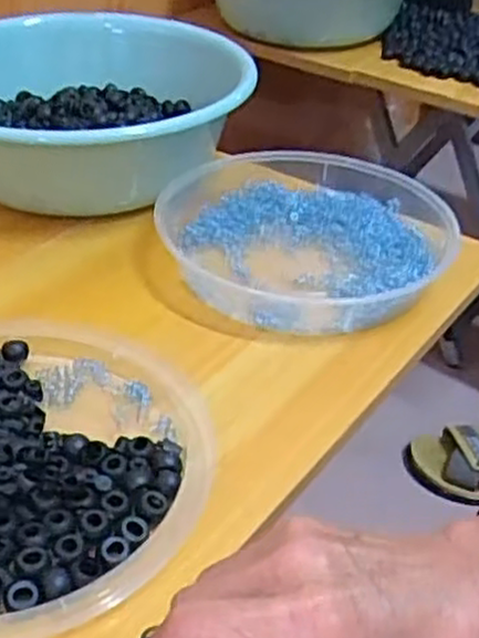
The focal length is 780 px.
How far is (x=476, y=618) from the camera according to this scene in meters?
0.26

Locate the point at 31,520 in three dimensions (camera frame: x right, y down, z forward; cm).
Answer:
(-10.6, 10.3, 39.1)

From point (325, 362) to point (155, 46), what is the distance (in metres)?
0.42

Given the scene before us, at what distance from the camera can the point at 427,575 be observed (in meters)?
0.27

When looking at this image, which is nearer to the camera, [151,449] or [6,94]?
[151,449]

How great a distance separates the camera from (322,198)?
67.1cm

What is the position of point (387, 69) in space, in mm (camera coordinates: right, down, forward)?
(176, -297, 967)

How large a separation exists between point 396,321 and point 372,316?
0.02 metres

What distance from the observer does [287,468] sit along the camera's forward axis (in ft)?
1.47

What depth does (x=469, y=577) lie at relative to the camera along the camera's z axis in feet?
0.89

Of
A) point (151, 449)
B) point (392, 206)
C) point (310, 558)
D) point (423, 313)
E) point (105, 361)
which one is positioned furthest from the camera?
point (392, 206)

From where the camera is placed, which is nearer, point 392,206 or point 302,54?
point 392,206

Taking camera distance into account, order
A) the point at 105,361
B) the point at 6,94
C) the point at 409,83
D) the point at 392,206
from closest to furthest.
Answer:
the point at 105,361, the point at 392,206, the point at 6,94, the point at 409,83

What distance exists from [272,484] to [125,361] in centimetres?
13.5

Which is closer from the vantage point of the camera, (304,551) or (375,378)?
(304,551)

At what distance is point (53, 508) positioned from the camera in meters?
0.40

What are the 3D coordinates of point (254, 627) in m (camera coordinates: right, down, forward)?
(0.005, 0.097, 0.241)

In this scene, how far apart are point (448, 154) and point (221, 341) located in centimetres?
116.7

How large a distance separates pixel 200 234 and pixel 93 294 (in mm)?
112

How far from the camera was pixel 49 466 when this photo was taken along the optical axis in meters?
0.42

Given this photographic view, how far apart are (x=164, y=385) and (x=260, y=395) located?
6.2cm

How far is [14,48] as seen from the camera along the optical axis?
757 mm

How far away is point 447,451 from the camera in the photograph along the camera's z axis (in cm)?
111.1
